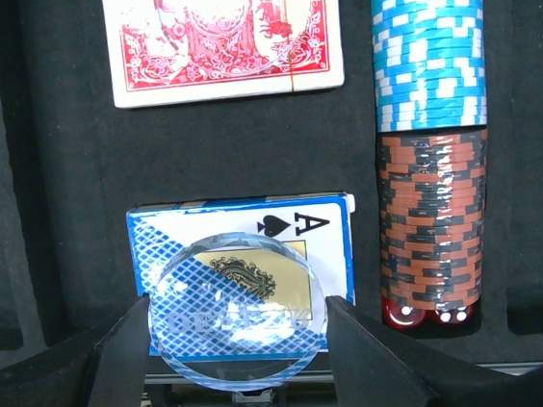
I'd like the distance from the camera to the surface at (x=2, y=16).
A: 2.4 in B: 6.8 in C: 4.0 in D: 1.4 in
B: 6.8 in
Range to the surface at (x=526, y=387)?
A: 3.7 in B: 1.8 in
B: 1.8 in
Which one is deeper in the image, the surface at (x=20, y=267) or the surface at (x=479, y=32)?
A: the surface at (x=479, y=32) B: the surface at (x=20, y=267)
B: the surface at (x=20, y=267)
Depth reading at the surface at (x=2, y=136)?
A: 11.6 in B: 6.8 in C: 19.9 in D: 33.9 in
B: 6.8 in
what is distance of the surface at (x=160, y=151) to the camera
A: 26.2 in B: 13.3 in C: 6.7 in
C: 6.7 in
